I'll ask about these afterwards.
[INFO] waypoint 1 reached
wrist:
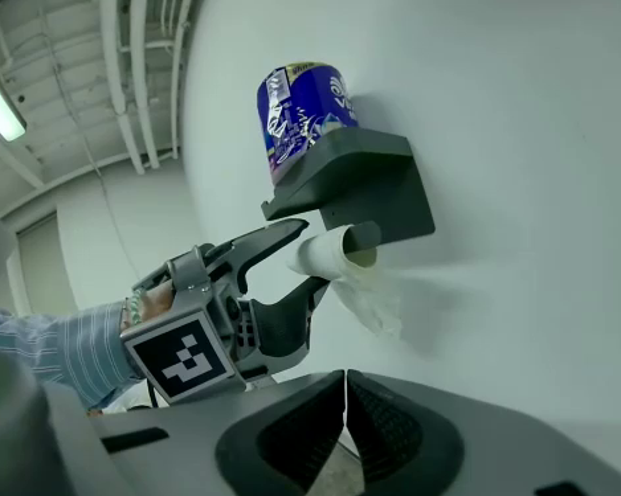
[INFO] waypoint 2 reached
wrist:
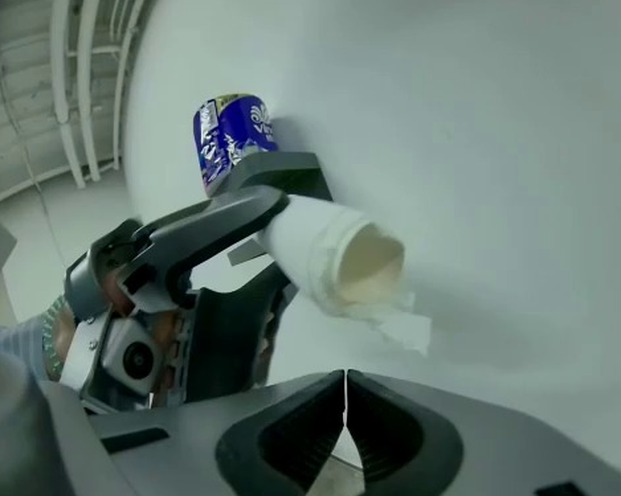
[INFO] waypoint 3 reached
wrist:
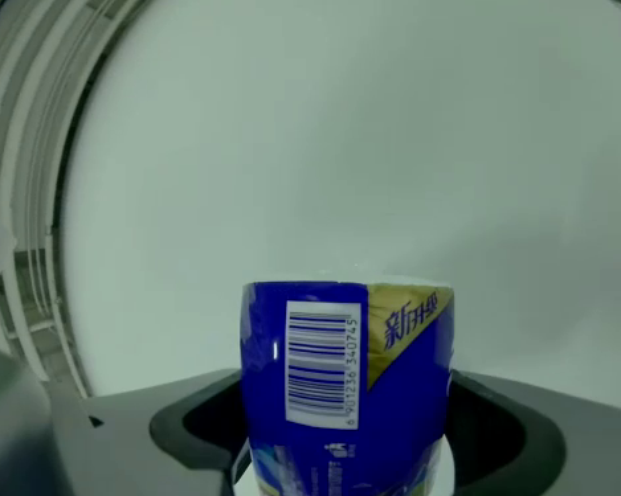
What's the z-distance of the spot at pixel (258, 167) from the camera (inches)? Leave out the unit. 8.2
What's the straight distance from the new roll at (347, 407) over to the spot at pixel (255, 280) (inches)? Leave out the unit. 6.7
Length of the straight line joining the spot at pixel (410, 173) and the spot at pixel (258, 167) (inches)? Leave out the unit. 5.9
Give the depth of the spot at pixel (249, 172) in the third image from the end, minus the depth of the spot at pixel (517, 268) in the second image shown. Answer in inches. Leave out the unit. 15.8
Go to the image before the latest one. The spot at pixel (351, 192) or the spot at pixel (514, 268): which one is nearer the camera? spot at pixel (514, 268)
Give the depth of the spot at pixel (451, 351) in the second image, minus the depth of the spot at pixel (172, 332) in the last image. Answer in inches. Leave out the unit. -4.0
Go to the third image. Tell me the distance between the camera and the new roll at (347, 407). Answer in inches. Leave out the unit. 2.1
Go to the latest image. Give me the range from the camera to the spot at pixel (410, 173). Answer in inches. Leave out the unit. 5.8
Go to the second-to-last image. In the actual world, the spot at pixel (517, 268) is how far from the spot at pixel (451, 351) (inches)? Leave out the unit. 4.8
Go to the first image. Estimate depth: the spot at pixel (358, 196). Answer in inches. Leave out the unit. 9.4
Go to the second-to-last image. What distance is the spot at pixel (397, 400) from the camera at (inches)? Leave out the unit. 2.3
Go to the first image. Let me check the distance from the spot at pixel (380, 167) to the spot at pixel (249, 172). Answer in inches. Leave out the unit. 16.7
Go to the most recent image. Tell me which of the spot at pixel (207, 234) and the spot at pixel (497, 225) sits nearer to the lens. spot at pixel (497, 225)
